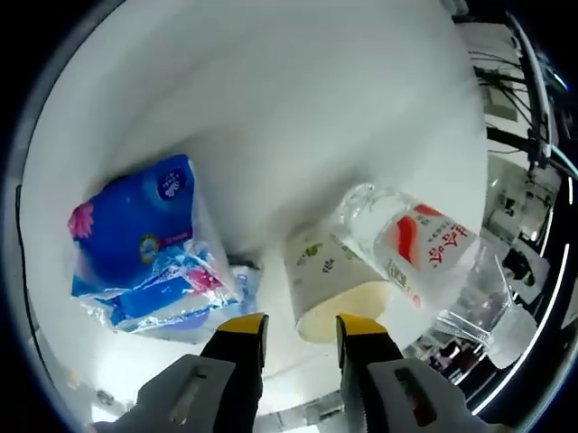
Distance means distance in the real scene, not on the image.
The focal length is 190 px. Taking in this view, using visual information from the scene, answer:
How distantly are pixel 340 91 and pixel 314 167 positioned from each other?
0.067 metres

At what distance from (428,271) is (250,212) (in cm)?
12.7

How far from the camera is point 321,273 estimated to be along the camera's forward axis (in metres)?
0.110

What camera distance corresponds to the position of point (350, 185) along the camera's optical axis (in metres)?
0.162

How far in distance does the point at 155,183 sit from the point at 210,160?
0.042m

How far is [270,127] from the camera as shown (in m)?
0.120

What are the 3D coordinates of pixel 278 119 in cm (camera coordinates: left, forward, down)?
(1.4, 11.9, -7.4)

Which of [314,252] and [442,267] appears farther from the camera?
[314,252]

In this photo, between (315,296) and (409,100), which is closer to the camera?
(315,296)

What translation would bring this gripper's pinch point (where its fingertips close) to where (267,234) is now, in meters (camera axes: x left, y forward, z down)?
(0.037, 0.031, -0.047)

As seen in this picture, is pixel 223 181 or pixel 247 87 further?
pixel 223 181

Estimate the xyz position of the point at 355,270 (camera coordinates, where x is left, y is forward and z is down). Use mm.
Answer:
(-34, 108, 27)

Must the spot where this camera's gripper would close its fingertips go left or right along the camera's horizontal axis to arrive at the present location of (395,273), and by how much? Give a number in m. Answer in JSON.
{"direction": "right", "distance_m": 0.046}

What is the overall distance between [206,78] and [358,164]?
0.458 feet

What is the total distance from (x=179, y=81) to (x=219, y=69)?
2.9 centimetres

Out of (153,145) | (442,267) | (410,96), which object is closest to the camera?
(442,267)

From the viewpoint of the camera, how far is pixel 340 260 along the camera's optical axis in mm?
118

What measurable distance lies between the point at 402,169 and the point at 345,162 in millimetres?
72

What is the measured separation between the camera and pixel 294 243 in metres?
0.155

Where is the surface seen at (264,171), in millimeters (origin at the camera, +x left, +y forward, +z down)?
(25, 134, -38)

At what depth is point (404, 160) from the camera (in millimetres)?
167

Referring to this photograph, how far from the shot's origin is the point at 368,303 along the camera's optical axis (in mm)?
123

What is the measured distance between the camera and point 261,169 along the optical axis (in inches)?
5.21

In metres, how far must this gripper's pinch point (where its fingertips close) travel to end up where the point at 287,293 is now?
0.078

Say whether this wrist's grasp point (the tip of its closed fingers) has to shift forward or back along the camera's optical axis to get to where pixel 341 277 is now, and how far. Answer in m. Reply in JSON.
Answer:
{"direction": "back", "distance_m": 0.024}

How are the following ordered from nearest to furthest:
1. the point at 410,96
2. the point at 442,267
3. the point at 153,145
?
the point at 442,267
the point at 153,145
the point at 410,96

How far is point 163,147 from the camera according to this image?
101 mm
